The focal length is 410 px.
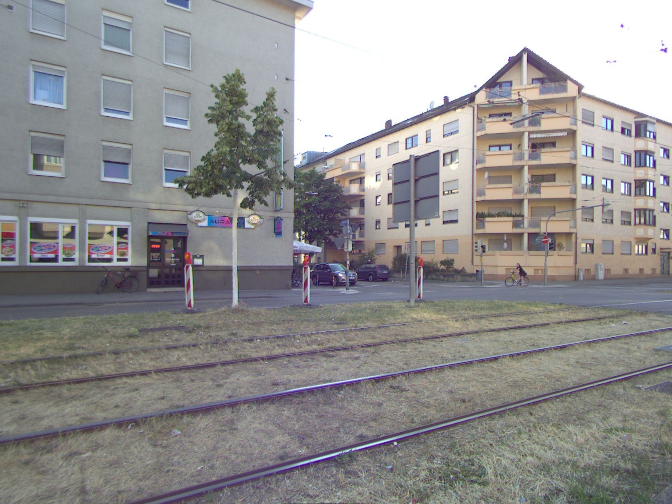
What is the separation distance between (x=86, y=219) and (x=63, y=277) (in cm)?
248

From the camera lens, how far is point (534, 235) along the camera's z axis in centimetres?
3142

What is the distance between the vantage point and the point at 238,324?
839cm

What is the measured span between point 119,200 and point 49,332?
481 inches

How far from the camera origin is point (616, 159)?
42.7 meters

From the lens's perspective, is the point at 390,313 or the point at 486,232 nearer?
the point at 390,313

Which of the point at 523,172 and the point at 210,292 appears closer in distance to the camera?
the point at 210,292

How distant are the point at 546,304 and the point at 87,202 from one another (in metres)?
17.8

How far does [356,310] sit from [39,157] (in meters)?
19.1

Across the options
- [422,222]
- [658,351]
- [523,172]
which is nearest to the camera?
[658,351]

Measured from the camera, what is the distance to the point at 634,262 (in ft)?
138

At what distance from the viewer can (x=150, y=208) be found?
18596 millimetres

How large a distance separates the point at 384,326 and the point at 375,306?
260cm

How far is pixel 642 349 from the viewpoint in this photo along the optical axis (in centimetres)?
674

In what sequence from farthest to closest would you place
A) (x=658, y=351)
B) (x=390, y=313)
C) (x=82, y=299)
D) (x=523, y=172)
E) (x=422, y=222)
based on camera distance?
1. (x=422, y=222)
2. (x=523, y=172)
3. (x=82, y=299)
4. (x=390, y=313)
5. (x=658, y=351)

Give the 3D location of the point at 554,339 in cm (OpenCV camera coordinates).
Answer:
(387, 149, 741)

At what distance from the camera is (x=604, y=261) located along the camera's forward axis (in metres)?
39.1

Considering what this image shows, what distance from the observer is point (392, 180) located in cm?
1310

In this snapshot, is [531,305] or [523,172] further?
[523,172]

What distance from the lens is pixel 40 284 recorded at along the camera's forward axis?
645 inches

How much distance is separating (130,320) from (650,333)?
10.3 metres

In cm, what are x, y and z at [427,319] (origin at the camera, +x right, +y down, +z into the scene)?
(207, 147, 943)

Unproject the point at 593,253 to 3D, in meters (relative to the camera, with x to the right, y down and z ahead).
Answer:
(23.52, 0.09, 38.25)
